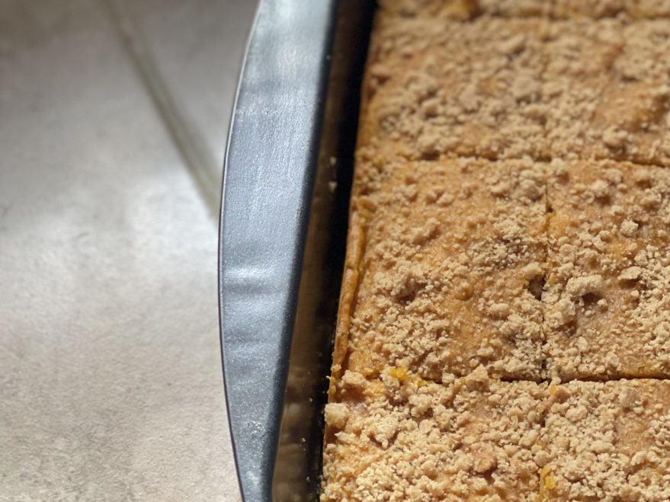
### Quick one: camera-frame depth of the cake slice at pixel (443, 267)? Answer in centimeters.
roughly 40.9 cm

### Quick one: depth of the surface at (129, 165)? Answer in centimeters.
roughly 48.2 cm

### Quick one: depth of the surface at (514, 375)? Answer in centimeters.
roughly 39.5 cm

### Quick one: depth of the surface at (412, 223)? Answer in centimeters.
roughly 41.8 cm

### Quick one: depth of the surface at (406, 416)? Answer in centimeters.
roughly 39.2 cm

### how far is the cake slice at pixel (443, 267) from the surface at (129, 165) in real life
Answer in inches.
roughly 4.7 in

